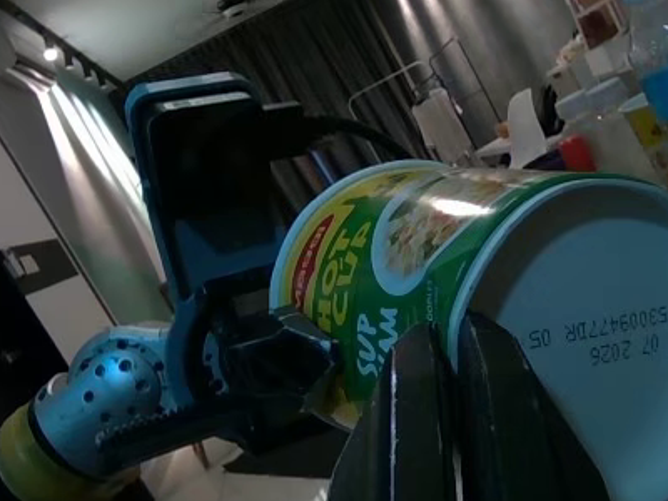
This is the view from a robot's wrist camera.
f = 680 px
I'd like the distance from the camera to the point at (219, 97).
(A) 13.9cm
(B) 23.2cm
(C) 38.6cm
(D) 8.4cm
B
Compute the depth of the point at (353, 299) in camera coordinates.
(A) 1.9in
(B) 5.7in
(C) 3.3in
B
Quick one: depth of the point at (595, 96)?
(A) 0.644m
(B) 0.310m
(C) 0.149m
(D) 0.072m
A
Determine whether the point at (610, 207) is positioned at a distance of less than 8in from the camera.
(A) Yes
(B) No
A
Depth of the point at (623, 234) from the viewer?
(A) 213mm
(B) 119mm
B
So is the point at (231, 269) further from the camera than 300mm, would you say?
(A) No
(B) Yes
A
